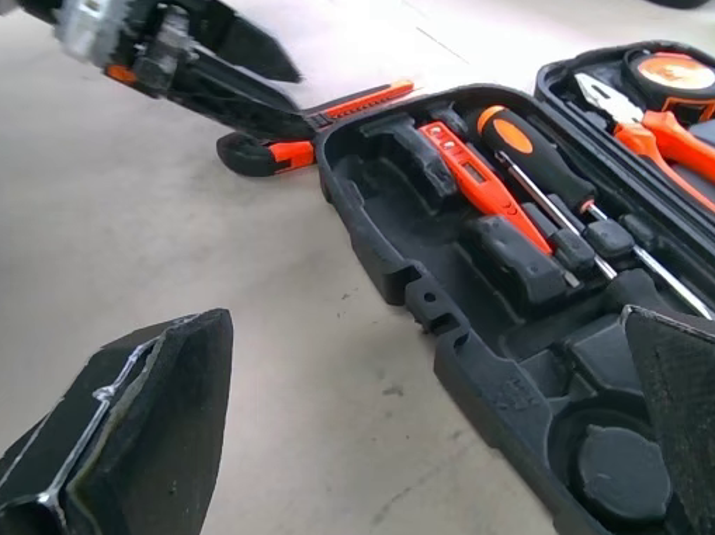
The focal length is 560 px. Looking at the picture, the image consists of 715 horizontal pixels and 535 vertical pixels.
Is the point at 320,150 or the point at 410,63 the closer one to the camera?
the point at 320,150

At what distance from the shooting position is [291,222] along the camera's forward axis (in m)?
0.282

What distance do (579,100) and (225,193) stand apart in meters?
0.211

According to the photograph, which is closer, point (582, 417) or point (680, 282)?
point (582, 417)

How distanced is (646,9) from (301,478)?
462 millimetres

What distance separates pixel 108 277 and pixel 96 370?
0.666 ft

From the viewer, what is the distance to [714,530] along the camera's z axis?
74mm

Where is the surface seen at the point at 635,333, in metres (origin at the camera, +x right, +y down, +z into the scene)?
(0.050, 0.012, 0.099)

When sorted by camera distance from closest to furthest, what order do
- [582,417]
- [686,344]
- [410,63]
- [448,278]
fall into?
[686,344] → [582,417] → [448,278] → [410,63]

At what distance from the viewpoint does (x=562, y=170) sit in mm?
287

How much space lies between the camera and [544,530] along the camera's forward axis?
193 millimetres

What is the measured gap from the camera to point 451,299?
0.226 m

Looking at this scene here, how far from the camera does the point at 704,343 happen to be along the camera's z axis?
76 mm

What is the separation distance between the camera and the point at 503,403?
20.0 cm

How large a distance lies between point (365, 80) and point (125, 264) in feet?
0.636

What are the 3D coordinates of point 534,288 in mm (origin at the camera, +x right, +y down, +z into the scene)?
(76, 9, 238)

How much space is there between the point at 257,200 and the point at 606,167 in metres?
0.182

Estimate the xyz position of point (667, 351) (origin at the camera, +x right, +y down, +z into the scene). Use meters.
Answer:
(0.049, 0.013, 0.087)

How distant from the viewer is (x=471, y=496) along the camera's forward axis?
200mm

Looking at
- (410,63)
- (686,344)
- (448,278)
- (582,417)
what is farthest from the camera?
(410,63)

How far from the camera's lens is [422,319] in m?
0.225

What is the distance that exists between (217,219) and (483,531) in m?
0.187

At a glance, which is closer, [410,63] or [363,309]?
[363,309]
